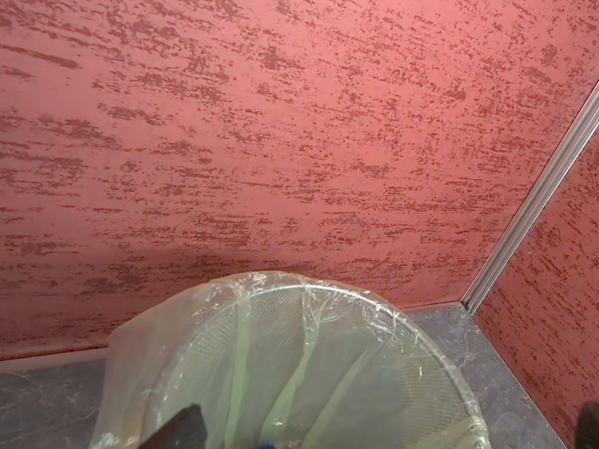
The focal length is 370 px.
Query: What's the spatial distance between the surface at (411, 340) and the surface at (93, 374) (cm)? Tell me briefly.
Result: approx 44.0cm
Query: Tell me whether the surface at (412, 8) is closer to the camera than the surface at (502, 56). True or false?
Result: True
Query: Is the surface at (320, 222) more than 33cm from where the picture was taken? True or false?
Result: True
